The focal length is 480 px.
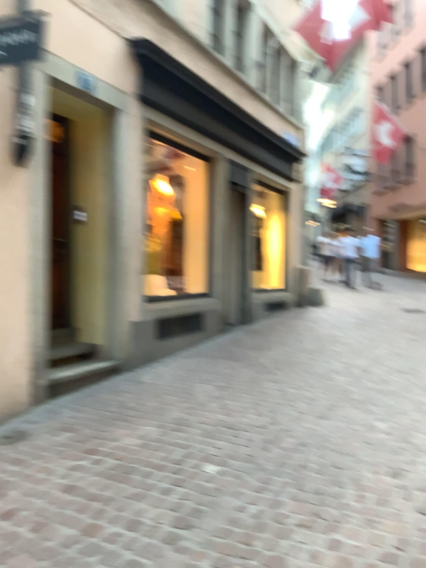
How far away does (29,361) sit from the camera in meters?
3.97

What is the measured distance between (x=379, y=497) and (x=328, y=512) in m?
0.31

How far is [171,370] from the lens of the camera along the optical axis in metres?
4.82

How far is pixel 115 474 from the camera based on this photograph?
2664 mm

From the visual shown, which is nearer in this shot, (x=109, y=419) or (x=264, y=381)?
(x=109, y=419)

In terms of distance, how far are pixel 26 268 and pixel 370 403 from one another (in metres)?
2.96

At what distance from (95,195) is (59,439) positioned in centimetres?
259

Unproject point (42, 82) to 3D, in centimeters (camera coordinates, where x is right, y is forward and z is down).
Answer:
(-148, 414, -170)

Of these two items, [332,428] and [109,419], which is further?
[109,419]

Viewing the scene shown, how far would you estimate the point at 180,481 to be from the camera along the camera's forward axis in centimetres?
257

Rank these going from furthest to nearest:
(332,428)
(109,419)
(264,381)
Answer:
(264,381)
(109,419)
(332,428)

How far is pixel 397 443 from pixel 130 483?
162cm

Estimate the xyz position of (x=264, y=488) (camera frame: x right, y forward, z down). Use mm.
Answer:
(269, 2469, 1090)

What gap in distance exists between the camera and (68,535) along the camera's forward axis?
2.13 metres

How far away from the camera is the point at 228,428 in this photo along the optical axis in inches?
129

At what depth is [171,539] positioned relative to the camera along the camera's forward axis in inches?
82.0

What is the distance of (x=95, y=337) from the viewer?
16.1ft

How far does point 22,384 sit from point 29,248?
1115 mm

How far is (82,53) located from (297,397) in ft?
12.2

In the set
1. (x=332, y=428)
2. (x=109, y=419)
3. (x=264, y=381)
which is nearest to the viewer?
(x=332, y=428)

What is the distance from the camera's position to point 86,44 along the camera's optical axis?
15.1 feet

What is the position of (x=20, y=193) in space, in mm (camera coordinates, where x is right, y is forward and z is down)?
(-1552, 3850, -685)
